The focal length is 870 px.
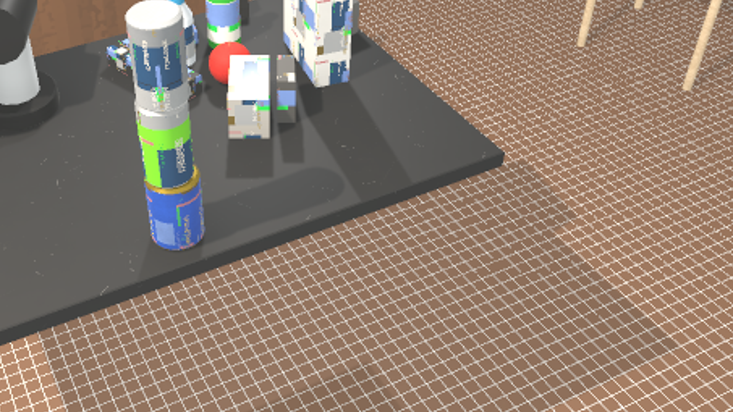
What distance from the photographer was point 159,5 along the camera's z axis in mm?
971

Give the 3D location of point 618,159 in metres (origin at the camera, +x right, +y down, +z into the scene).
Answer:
(0.727, -0.142, 2.690)

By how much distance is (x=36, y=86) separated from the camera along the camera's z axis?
1.366 meters

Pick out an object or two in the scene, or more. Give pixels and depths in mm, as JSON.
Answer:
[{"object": "bottle", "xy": [222, 5], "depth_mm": 1499}, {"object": "can", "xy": [165, 146], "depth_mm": 1051}, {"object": "box", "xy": [248, 97], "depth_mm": 1323}]

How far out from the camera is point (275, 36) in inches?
63.24

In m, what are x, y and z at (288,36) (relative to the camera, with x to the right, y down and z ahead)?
(-0.140, -0.308, 1.559)

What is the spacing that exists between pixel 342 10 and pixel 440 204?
3.795 feet

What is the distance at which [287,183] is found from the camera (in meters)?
1.293

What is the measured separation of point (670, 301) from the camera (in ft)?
7.468

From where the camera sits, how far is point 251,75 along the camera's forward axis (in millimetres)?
1370

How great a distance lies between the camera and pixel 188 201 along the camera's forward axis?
1.121m

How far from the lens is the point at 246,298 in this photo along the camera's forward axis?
7.154ft
